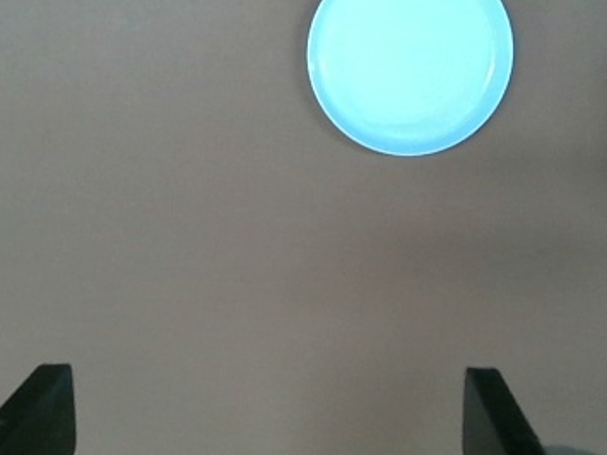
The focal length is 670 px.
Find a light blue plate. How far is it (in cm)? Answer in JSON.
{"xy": [409, 36], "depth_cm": 61.2}
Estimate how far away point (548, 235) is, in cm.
63.9
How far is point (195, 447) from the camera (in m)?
0.69
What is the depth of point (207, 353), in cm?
67.1
